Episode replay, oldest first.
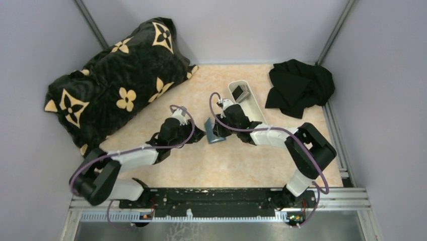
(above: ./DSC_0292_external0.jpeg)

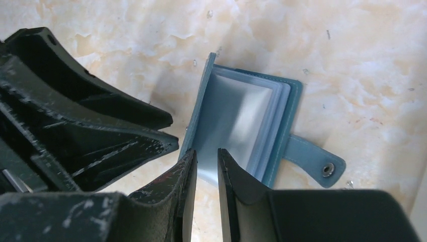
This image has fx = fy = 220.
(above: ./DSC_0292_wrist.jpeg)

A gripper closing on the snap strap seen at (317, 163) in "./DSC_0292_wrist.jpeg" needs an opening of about 22 mm.
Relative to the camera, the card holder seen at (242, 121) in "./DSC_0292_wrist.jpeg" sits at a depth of 185 mm.
